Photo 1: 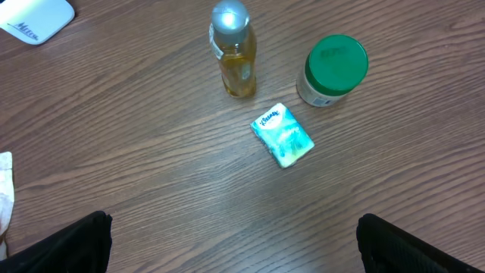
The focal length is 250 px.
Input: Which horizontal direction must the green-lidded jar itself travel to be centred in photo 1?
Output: Left.
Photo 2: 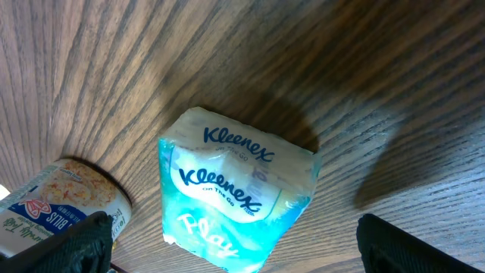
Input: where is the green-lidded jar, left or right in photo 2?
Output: Left.
